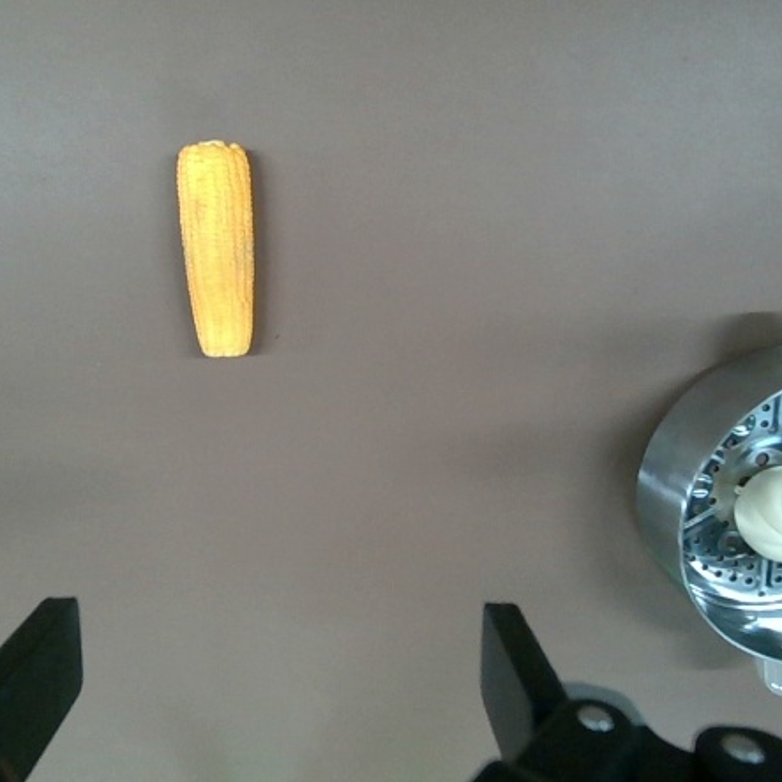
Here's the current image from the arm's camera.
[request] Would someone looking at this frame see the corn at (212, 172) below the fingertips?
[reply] no
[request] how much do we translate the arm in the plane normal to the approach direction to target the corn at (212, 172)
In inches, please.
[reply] left 2.7 in, up 6.3 in
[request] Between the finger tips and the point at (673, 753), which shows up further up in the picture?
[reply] the finger tips
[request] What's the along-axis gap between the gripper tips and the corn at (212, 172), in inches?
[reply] about 12.9 in
